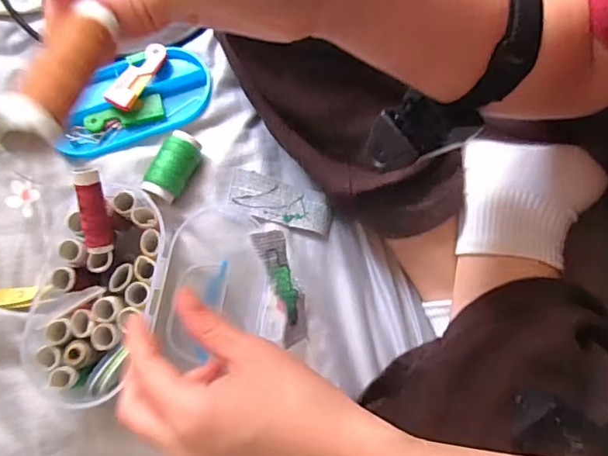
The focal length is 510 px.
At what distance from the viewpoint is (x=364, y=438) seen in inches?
8.72

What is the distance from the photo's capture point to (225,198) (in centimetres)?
39.9

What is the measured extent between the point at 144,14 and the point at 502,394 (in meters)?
0.281

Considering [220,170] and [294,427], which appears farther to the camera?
[220,170]

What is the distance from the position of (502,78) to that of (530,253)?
0.141 meters

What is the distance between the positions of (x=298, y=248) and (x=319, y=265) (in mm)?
21

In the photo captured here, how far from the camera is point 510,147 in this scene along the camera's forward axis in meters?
0.373

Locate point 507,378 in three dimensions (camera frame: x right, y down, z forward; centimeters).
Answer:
(12.2, 9.0, 31.4)

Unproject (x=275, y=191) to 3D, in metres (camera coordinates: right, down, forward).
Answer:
(-0.023, -0.029, 0.407)

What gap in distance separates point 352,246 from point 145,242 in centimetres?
16.3

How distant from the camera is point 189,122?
417 millimetres

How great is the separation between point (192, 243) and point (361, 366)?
15.9 cm

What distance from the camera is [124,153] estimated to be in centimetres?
41.1

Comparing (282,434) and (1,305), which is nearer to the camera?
(282,434)

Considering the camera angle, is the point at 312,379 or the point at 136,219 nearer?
the point at 312,379

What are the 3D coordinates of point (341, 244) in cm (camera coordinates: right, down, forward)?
(3.0, 1.3, 41.0)

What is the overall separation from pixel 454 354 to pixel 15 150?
38.2 cm

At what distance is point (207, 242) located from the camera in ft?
1.287

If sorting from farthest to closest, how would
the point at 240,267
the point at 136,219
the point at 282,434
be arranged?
the point at 240,267 → the point at 136,219 → the point at 282,434

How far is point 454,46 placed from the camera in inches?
9.23

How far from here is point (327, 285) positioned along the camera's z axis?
398mm

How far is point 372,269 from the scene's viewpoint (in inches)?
16.26

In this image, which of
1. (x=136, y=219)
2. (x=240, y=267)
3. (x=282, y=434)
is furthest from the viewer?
(x=240, y=267)
